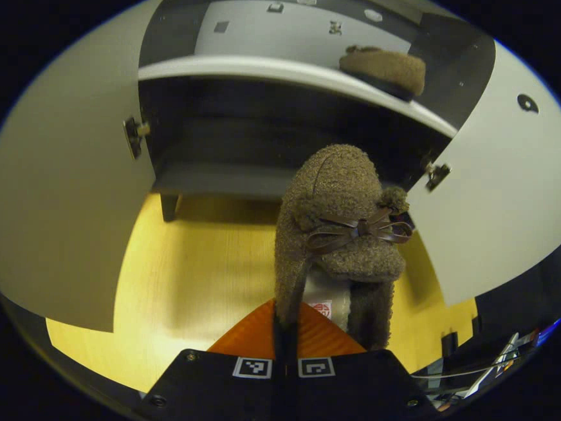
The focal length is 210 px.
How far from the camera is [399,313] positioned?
353 millimetres

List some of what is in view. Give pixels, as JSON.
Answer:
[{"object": "brown fuzzy shoe", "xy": [340, 235]}, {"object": "open shoe cabinet", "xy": [234, 145]}]

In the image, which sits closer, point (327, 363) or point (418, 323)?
point (327, 363)

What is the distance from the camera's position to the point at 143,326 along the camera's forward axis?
24.7 centimetres

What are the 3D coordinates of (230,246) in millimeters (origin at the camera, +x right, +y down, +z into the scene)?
(-95, 78, 378)

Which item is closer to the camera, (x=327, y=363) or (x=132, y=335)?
(x=327, y=363)

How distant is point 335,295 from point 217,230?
30.3 centimetres

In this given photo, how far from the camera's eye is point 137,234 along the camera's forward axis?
1.139ft

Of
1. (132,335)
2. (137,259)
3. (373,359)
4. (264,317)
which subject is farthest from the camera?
(137,259)

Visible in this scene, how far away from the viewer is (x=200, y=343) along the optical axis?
259 mm

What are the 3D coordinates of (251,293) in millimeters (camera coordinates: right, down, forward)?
(-51, 165, 333)

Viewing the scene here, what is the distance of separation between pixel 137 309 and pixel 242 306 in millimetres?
202

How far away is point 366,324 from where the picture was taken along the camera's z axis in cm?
12.3

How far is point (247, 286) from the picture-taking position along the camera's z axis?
1.114ft

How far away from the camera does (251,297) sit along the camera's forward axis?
0.329 m

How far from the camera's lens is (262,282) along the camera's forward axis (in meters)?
0.348

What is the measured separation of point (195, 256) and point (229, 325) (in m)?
0.155

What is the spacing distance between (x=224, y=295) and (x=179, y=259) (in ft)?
0.369
